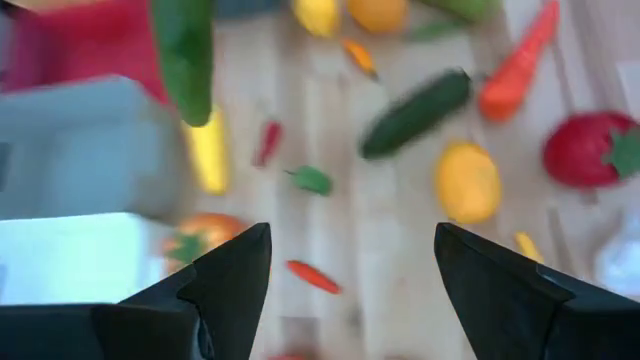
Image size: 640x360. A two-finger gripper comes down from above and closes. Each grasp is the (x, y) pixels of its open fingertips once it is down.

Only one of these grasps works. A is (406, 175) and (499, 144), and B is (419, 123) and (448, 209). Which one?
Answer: A

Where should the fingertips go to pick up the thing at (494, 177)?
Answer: [[423, 194], [501, 175]]

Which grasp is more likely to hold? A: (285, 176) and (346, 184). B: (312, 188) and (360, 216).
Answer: A

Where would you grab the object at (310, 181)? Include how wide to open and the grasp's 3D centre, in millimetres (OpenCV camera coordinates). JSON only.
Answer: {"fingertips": [[308, 201], [321, 162]], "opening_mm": 44, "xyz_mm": [-8, -2, 339]}

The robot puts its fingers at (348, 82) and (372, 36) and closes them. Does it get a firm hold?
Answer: No

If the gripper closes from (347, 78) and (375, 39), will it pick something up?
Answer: No

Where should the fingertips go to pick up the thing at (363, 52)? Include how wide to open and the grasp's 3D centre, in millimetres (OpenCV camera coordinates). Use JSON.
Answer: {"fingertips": [[350, 65], [372, 53]], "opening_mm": 28, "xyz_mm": [43, -139, 362]}

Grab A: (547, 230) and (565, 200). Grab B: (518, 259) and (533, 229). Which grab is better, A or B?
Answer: B

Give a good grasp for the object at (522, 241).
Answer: [[515, 258], [535, 229]]

